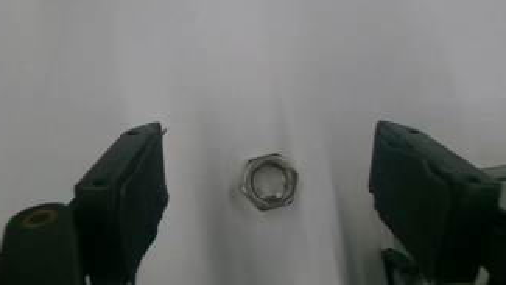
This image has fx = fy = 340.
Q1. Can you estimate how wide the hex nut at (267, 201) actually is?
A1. 2.1 cm

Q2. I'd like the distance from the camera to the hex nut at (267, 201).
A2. 12.9 cm

